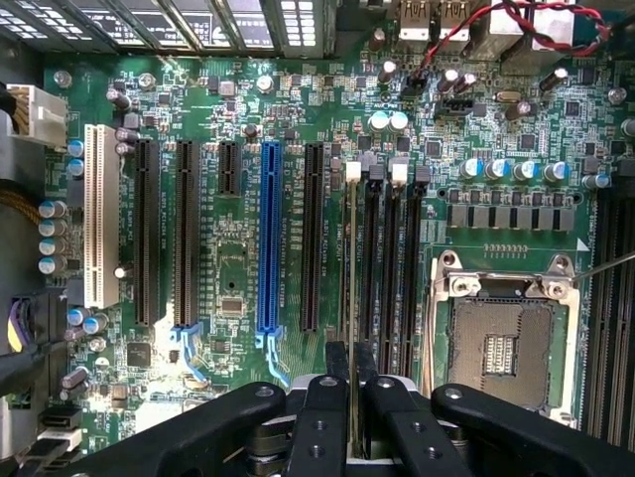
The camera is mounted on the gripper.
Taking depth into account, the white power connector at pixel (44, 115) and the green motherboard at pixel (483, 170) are 8.0 inches apart.
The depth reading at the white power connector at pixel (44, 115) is 6.7 inches.
